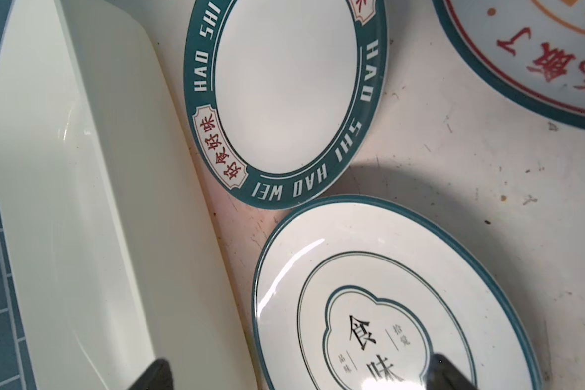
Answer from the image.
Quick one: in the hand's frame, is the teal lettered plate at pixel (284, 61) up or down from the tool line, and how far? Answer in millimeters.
up 50
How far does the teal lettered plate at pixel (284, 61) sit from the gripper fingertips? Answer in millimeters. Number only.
199
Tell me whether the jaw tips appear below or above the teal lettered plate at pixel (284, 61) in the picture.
below
